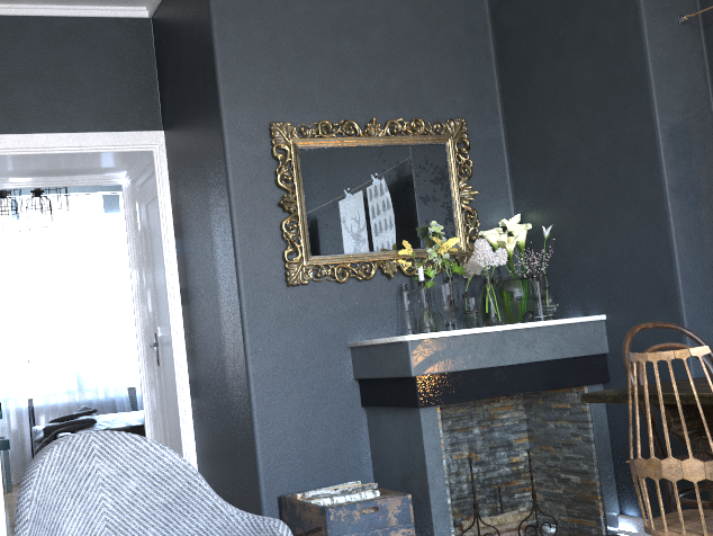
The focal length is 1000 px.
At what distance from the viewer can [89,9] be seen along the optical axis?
5519mm

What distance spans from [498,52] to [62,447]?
141 inches

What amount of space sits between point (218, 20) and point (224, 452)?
2085mm

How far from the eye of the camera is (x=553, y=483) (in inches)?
189

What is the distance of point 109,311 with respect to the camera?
9833 millimetres

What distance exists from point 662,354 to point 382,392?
1987 mm

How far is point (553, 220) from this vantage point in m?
4.85

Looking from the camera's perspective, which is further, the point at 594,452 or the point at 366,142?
the point at 366,142

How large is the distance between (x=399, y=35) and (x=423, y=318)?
4.71ft

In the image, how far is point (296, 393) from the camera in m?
4.56

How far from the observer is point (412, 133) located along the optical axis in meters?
4.92

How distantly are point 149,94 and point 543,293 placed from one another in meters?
2.51

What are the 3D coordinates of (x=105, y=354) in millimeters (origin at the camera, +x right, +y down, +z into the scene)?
(-2507, 858, 9796)

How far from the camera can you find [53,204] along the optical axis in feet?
31.9

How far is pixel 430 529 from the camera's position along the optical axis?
4.18m

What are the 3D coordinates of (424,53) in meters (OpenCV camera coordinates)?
(0.34, -1.07, 5.05)

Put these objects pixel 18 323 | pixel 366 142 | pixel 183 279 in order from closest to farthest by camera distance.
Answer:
pixel 366 142 < pixel 183 279 < pixel 18 323

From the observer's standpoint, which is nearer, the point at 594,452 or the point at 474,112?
the point at 594,452

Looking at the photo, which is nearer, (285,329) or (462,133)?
(285,329)

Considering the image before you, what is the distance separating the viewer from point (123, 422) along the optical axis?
23.9ft

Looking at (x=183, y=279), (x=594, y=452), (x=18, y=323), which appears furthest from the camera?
(x=18, y=323)

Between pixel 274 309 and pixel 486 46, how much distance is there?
1798 millimetres

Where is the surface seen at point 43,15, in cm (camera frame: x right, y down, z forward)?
(-173, -140, 542)
